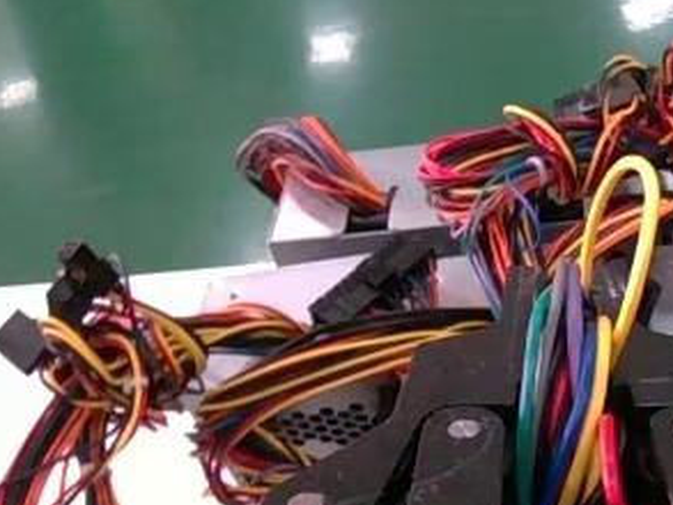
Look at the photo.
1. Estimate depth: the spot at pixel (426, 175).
Roughly 38.5 centimeters from the viewpoint.
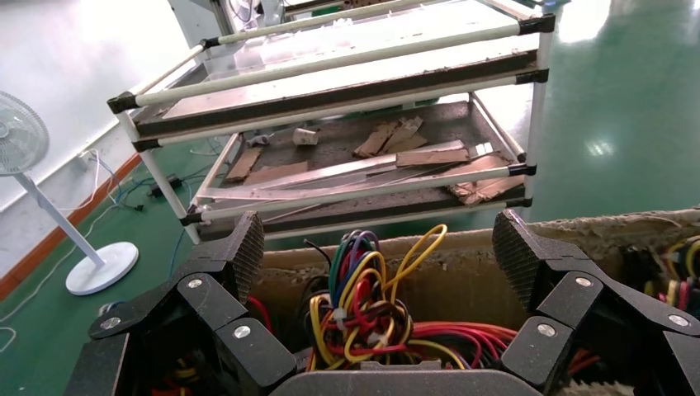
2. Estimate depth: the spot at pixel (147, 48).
Roughly 306.5 centimeters from the viewpoint.
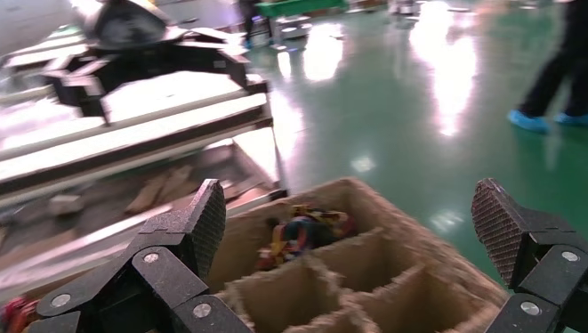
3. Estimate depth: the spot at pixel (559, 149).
Roughly 235.8 centimeters from the viewpoint.
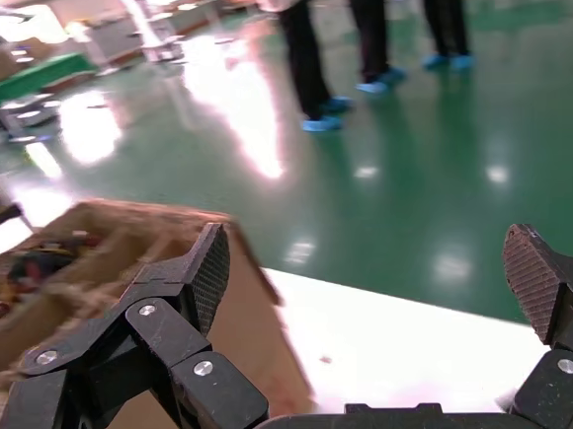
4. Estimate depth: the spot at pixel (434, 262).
Roughly 168.5 centimeters from the viewpoint.
